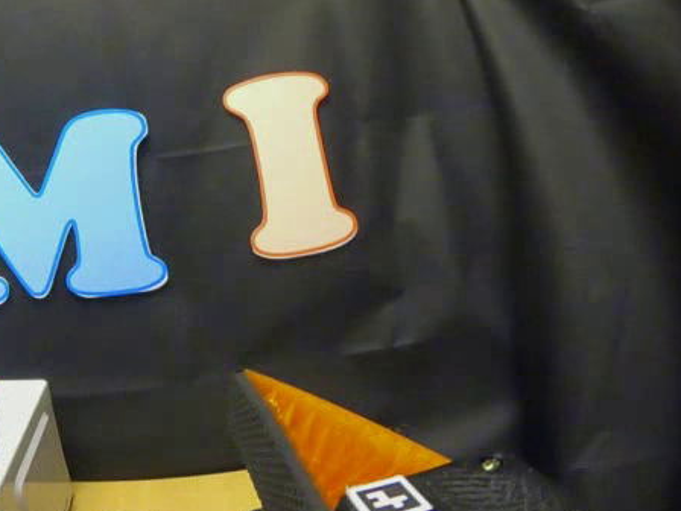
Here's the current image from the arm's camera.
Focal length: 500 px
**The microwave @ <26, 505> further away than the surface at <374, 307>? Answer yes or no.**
No

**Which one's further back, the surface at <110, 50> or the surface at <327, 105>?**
The surface at <327, 105>

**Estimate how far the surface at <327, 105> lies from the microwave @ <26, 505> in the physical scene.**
Around 721 mm

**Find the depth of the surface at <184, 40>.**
Around 636 mm

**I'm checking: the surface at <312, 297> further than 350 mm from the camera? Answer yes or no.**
Yes

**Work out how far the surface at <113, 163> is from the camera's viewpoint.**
Around 616 mm

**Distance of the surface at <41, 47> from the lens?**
Around 539 mm

